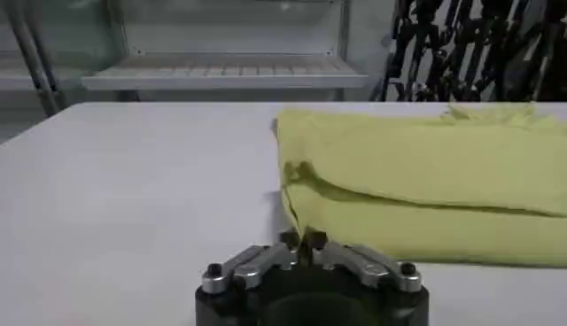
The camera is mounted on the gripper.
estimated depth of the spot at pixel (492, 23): 1079 millimeters
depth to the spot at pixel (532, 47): 1232 millimeters
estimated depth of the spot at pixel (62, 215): 246 millimeters
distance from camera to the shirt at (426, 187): 280 millimeters
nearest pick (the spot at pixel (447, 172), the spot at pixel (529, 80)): The spot at pixel (447, 172)
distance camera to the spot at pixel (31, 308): 174 millimeters
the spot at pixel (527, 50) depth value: 1248 millimeters
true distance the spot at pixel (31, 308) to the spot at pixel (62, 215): 92 millimeters
